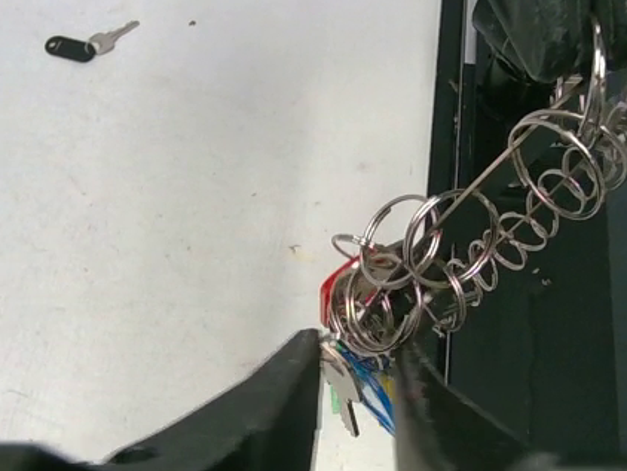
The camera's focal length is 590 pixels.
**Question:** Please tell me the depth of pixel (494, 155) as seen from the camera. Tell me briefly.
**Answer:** Pixel (494, 155) is at a depth of 52cm.

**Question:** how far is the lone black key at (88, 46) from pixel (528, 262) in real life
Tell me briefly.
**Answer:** Taking depth into account, pixel (528, 262) and the lone black key at (88, 46) are 45cm apart.

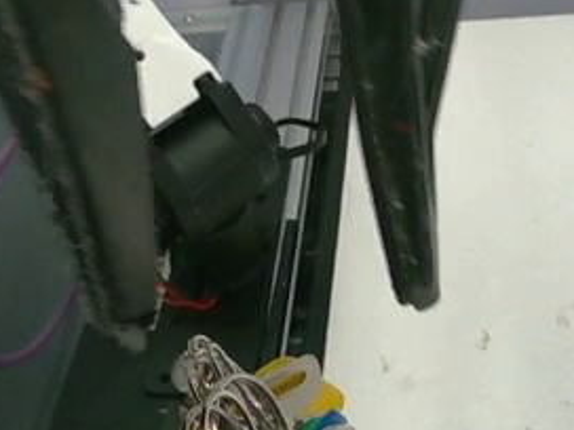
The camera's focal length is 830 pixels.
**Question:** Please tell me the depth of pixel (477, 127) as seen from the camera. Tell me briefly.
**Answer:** Pixel (477, 127) is at a depth of 59cm.

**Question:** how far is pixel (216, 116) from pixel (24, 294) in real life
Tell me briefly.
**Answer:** Taking depth into account, pixel (24, 294) and pixel (216, 116) are 21cm apart.

